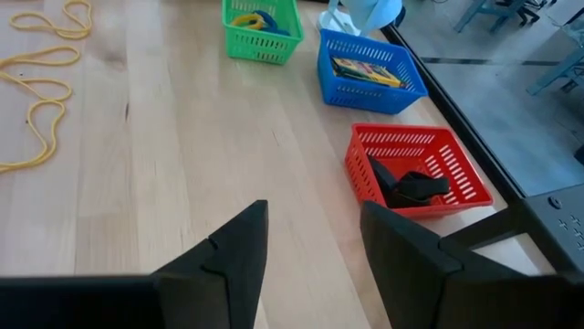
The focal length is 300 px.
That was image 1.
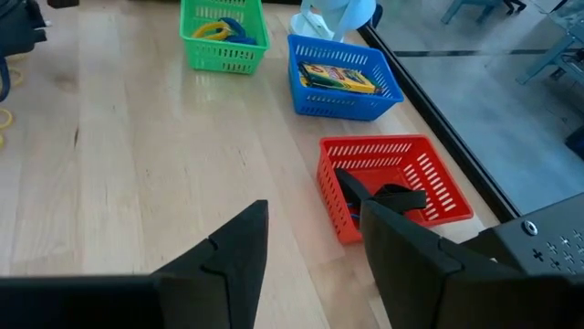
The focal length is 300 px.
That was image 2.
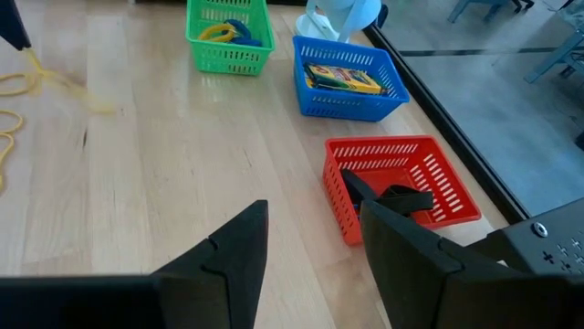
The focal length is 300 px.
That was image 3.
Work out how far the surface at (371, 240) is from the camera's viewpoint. Approx. 0.096 m.
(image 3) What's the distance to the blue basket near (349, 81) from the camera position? Approx. 0.417 m.
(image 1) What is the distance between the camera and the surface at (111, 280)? Approx. 0.034 m.
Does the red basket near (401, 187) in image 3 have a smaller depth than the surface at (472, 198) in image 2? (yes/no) Yes.
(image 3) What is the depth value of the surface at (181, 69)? Approx. 0.406 m.
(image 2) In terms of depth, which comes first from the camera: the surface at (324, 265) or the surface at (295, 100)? The surface at (324, 265).
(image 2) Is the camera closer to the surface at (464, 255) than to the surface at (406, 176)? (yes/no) Yes.
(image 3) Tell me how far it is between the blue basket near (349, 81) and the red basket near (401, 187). Approx. 0.165 m.
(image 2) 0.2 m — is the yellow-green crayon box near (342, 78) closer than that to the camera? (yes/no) No.
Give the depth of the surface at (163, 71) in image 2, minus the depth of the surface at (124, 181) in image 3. 0.096 m.
